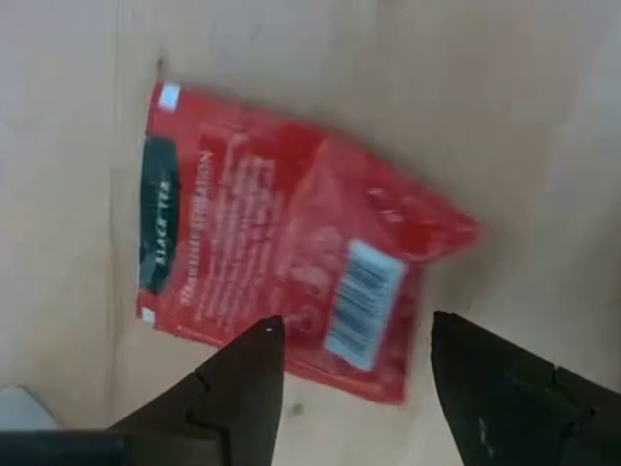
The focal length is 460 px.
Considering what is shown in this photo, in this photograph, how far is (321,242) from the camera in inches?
3.99

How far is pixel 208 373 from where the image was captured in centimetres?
7.4

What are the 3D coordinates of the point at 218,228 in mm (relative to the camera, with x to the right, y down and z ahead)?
(-21, -1, 107)

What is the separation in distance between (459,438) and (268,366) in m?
0.04

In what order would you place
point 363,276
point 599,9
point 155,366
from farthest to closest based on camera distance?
1. point 155,366
2. point 363,276
3. point 599,9

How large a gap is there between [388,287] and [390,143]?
0.03 m

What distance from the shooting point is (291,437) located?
13.3 centimetres

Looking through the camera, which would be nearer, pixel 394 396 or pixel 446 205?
pixel 446 205

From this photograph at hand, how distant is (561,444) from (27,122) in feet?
0.40

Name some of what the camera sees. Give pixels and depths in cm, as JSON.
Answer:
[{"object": "red sachet", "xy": [285, 263], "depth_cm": 10.6}]

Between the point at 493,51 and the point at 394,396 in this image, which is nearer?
the point at 493,51

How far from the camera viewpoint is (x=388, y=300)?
0.340ft

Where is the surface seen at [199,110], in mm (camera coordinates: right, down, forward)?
(-23, -25, 96)

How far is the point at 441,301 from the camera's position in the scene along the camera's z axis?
107 millimetres

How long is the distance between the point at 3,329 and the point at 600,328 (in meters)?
0.16

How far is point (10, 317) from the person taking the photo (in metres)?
0.13

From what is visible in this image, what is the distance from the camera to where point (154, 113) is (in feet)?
0.32

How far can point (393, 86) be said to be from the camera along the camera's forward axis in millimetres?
89
